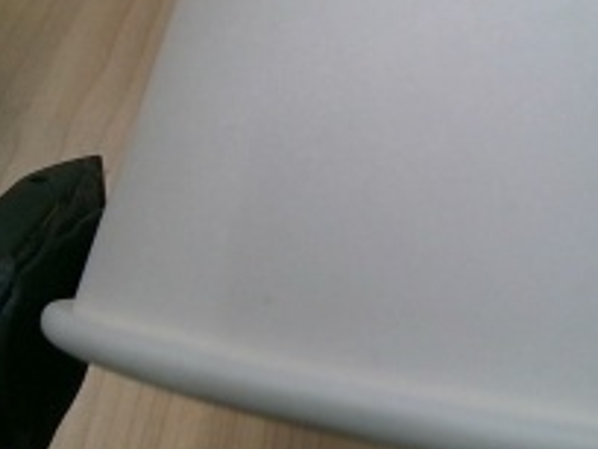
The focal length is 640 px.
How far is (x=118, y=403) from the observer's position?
183 mm

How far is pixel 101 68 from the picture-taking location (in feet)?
0.801

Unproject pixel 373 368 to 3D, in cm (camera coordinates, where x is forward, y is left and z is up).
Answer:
(5.3, -0.6, -1.2)

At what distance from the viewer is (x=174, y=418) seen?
0.184 m

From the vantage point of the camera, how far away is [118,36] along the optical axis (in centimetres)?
25.4

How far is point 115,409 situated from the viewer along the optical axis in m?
0.182

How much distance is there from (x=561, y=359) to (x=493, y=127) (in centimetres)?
2.0

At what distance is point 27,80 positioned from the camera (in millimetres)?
234

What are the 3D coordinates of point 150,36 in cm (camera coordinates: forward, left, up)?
(25.8, 6.1, 7.8)

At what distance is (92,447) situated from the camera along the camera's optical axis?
176 millimetres

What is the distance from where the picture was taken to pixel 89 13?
0.258 m

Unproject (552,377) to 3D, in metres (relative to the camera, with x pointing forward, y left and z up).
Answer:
(0.053, -0.021, -0.012)

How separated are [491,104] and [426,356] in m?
0.023

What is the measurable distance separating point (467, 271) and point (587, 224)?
0.038ft

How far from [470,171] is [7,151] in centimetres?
20.0

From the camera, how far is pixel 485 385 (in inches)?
2.07
